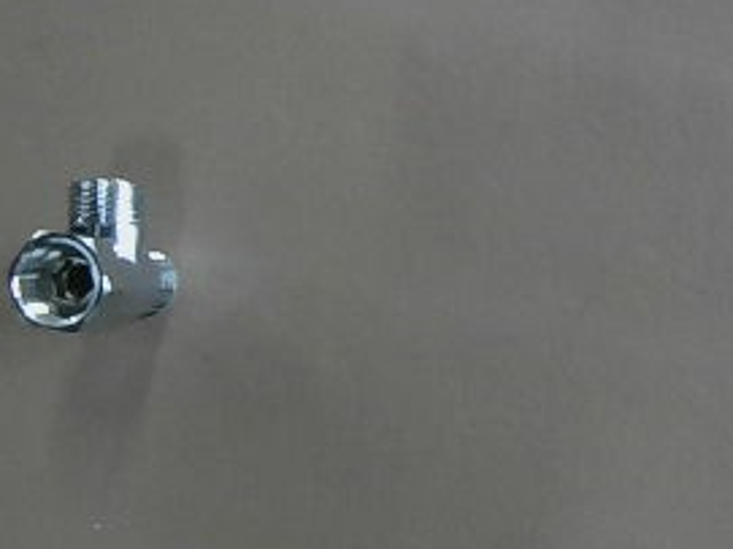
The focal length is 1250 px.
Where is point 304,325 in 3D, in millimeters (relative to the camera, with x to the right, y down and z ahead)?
(-18, 15, 368)

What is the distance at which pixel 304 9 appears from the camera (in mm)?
369

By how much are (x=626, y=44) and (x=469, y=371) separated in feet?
0.342

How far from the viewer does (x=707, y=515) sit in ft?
1.131

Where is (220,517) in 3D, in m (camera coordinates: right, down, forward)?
(-0.041, 0.070, 0.372)

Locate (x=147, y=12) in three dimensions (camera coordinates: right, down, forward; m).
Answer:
(-0.064, -0.078, 0.379)

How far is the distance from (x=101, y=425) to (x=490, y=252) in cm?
12.5

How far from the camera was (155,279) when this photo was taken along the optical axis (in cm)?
35.9

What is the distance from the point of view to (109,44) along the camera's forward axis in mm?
381

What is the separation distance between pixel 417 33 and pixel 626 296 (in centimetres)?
9.7

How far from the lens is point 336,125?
0.367 meters

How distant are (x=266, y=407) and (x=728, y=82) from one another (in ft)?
0.533

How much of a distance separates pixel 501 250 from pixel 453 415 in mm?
49

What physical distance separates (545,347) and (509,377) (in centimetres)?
1.3

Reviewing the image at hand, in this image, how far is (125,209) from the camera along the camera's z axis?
34.7 cm

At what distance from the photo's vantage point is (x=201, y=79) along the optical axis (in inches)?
14.78

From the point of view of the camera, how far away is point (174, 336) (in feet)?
1.234

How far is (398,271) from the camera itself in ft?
1.191
